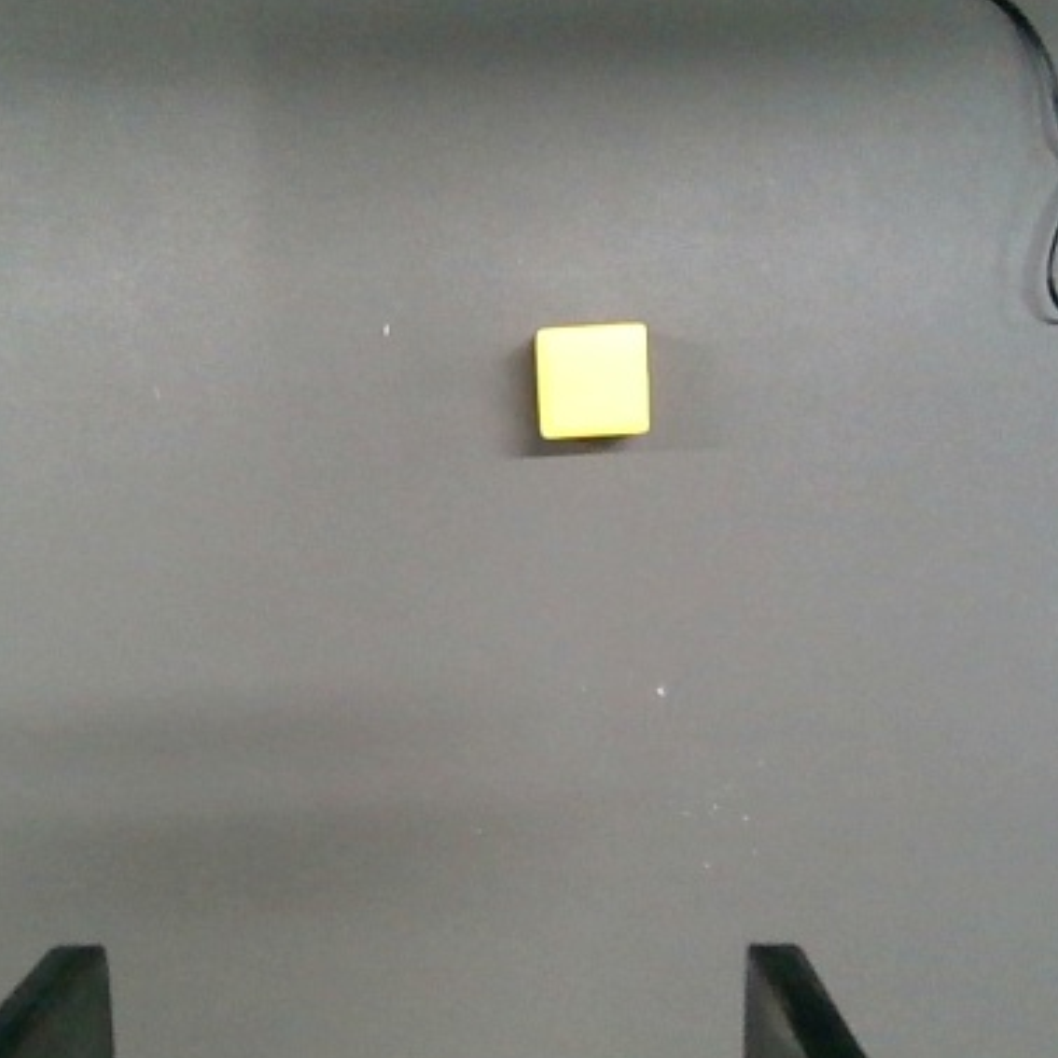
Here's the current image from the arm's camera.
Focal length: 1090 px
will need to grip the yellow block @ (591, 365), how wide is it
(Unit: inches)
2.0 in

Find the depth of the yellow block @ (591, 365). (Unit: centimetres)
49.8 cm

